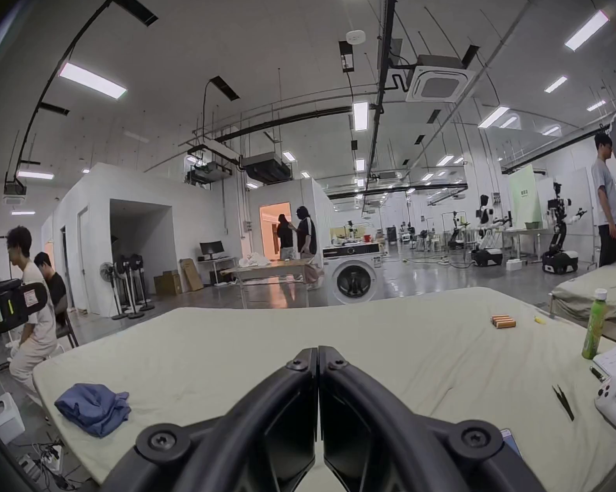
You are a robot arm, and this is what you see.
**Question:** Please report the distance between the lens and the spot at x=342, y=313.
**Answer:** 103cm

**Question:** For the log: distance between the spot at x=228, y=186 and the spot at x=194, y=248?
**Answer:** 243cm

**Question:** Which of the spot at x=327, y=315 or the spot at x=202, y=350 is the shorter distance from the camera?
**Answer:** The spot at x=202, y=350

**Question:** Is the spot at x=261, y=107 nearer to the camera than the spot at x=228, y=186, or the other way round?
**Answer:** The spot at x=261, y=107

